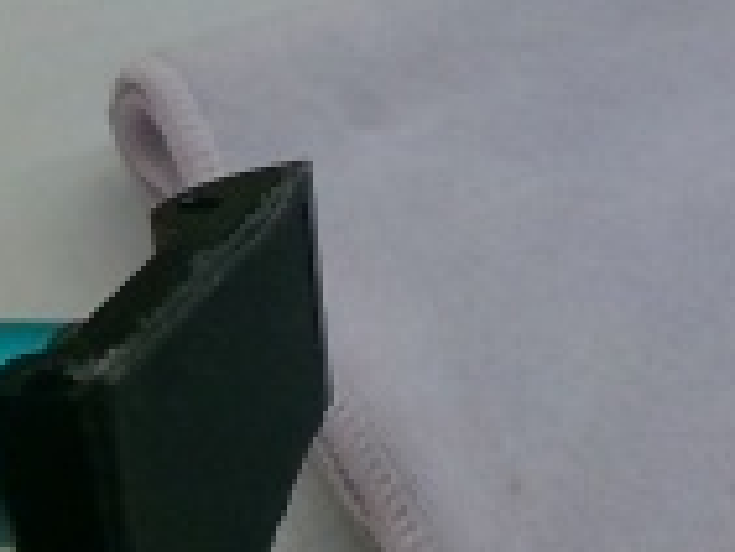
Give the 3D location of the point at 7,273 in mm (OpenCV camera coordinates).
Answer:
(-62, -1, 221)

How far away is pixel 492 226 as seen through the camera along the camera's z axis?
20.9 centimetres

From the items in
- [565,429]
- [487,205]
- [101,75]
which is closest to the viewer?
[565,429]

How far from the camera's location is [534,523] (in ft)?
0.539

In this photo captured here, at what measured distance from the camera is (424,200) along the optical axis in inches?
8.39

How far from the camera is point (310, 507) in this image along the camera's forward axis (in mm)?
182

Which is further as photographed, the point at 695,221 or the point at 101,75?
the point at 101,75

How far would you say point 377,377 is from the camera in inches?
7.17

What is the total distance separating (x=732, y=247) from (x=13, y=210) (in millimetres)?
137

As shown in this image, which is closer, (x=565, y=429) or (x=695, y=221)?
(x=565, y=429)

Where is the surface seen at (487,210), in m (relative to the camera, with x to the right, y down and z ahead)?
(0.023, -0.012, 0.212)

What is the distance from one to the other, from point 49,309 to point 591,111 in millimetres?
109

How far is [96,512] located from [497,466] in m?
0.107

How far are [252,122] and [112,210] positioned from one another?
3.5 centimetres

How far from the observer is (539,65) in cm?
23.9

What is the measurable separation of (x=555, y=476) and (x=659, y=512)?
16 millimetres

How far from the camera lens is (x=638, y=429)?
177mm

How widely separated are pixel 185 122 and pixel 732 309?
0.104m

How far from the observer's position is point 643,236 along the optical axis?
0.209 meters

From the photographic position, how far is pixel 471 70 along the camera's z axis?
0.236 meters

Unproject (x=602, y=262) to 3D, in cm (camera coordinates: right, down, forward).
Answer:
(4.3, -0.2, 20.4)

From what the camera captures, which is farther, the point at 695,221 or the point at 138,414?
the point at 695,221

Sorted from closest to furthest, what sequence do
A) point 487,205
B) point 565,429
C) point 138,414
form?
point 138,414
point 565,429
point 487,205
